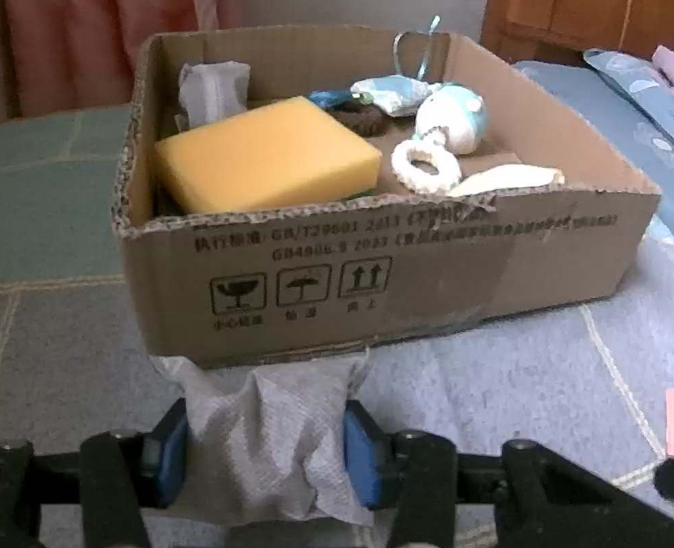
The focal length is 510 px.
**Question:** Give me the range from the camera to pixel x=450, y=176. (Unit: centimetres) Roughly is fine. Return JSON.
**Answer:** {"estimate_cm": 29}

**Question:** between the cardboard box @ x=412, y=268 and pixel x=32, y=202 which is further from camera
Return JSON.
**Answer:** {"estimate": "pixel x=32, y=202"}

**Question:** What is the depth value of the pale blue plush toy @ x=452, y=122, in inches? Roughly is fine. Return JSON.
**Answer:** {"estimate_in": 12}

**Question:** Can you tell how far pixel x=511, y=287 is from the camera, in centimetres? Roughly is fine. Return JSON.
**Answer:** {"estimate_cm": 23}

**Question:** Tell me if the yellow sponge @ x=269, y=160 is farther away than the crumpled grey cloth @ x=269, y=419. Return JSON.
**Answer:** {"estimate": true}

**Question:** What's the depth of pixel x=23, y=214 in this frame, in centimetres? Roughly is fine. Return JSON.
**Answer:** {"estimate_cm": 27}

